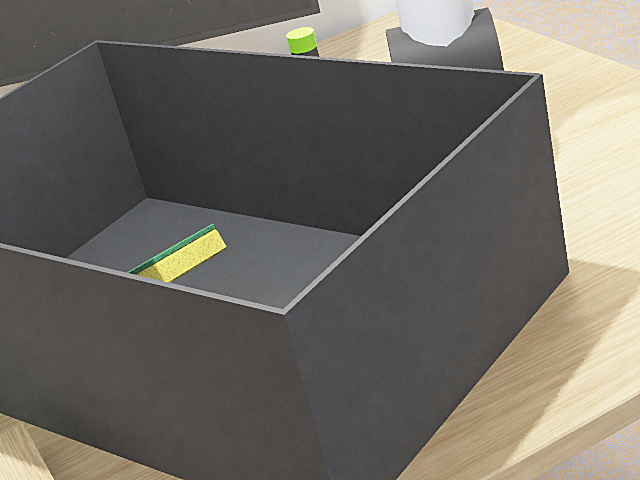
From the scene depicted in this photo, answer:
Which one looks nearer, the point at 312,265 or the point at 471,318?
the point at 471,318

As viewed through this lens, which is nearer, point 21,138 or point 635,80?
point 21,138

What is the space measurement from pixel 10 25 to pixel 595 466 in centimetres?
118.5

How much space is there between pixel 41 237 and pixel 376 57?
24.42 inches

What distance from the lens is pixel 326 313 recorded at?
91.7 centimetres

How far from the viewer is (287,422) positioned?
3.105 ft

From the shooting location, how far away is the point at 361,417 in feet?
3.201

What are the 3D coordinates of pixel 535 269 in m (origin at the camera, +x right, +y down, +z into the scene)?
(0.206, 0.028, 1.178)

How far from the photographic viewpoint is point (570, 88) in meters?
1.602

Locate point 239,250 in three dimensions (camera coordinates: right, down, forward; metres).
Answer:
(-0.093, 0.012, 1.417)

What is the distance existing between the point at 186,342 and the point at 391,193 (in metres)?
0.416

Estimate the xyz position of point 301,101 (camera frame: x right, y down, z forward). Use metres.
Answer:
(-0.020, -0.149, 1.328)

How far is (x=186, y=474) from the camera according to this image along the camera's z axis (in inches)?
42.65

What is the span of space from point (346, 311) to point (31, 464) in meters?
0.348

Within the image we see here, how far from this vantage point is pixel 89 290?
3.332ft

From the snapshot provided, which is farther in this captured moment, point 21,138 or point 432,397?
point 21,138

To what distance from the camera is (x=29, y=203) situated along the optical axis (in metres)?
1.436

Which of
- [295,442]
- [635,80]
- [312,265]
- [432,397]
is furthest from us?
[635,80]

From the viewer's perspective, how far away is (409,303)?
1.007 meters

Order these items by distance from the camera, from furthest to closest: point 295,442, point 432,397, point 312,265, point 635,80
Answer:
point 635,80, point 312,265, point 432,397, point 295,442

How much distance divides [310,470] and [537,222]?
13.97 inches

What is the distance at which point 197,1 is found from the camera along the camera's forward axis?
1.593m

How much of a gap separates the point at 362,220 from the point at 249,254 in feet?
0.451
